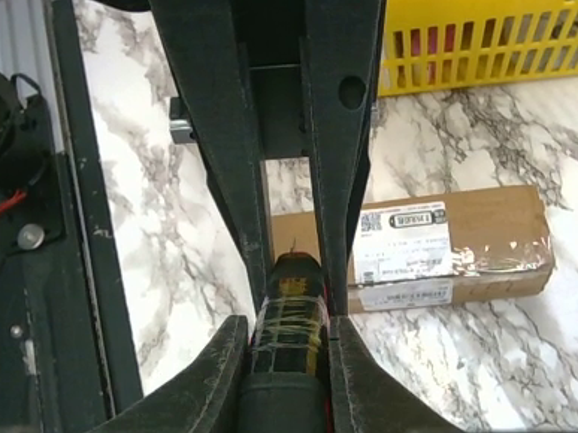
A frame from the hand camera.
Prompt: Robot, how far forward along the gripper's axis is the white label at (404, 242) from your fingertips? (in centimeters) Leave out the unit.
Response: 22.4

Prompt: Is the gripper to the left of the white label at (404, 242) in the image? True or false?
Response: true

